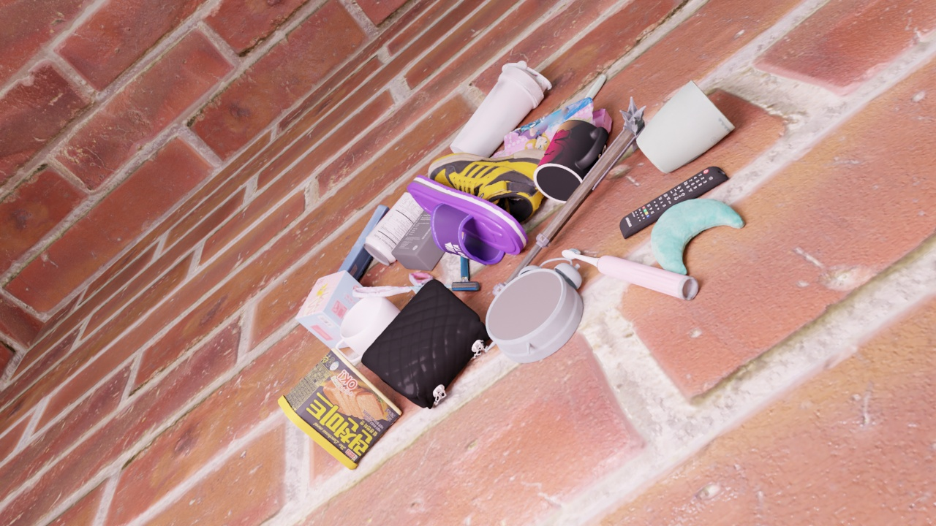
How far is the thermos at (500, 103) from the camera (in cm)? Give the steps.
Opposite edges: (523, 61), (456, 153)
Physical size across the view ~ 22.2 cm
Size in pixels = sqrt((523 - 456)**2 + (153 - 61)**2) = 114 px
Focal length ~ 670 px
Distance = focal length * physical size / size in pixels = 670 * 22.2 / 114 = 130.5 cm
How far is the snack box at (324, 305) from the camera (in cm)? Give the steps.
Opposite edges: (349, 273), (313, 335)
Physical size across the view ~ 12.2 cm
Size in pixels = sqrt((349 - 313)**2 + (335 - 273)**2) = 72 px
Distance = focal length * physical size / size in pixels = 670 * 12.2 / 72 = 113.5 cm
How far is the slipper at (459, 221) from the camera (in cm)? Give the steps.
Opposite edges: (407, 192), (527, 238)
Physical size across the view ~ 19.9 cm
Size in pixels = sqrt((527 - 407)**2 + (238 - 192)**2) = 129 px
Distance = focal length * physical size / size in pixels = 670 * 19.9 / 129 = 103.4 cm
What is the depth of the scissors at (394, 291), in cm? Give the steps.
Opposite edges: (356, 297), (434, 278)
Physical size across the view ~ 12.6 cm
Size in pixels = sqrt((434 - 356)**2 + (297 - 278)**2) = 80 px
Distance = focal length * physical size / size in pixels = 670 * 12.6 / 80 = 105.5 cm
